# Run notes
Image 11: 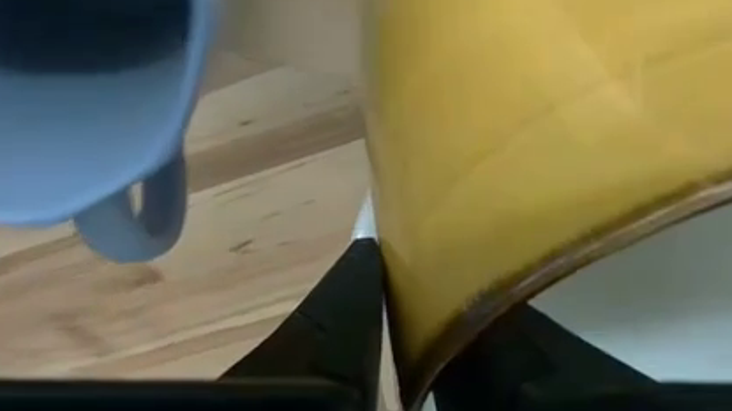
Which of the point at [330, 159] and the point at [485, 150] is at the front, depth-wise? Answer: point at [485, 150]
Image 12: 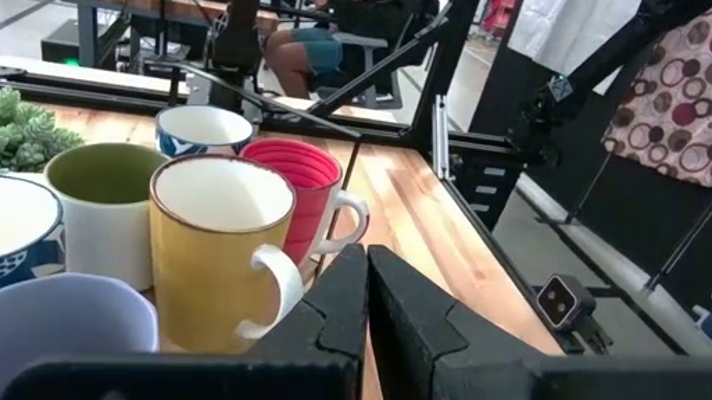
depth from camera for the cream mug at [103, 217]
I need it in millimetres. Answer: 281
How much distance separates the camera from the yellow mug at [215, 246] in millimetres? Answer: 261
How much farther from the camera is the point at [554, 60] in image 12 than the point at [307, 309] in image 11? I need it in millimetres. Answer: 2481
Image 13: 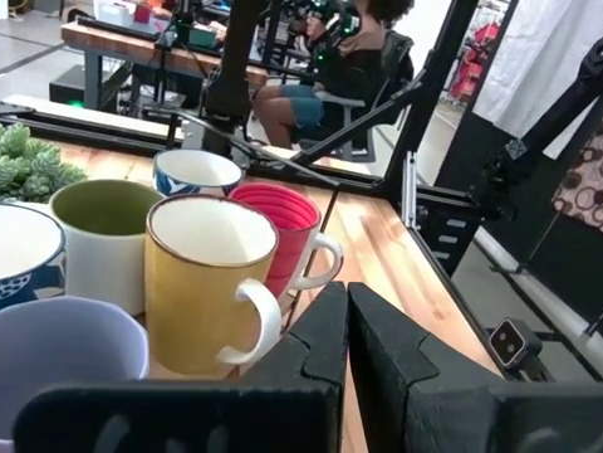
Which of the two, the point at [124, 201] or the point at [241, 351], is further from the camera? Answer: point at [124, 201]
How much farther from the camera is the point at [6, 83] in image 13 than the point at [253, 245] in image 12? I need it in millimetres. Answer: 2912
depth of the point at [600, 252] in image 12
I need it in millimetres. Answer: 2401
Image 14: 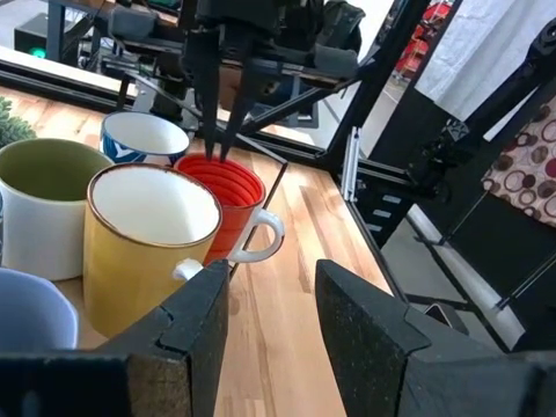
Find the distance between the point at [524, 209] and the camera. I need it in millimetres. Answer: 2112
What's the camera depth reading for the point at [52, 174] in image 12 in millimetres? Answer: 313
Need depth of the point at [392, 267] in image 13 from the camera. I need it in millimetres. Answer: 629
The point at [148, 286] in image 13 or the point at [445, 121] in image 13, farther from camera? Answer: point at [445, 121] in image 13
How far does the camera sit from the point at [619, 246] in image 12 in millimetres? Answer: 2348
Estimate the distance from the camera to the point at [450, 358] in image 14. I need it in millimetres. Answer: 58
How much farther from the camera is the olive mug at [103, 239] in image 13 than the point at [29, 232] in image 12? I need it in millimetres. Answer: 61
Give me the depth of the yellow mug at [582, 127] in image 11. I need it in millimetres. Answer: 66
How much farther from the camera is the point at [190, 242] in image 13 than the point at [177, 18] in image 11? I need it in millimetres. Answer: 135
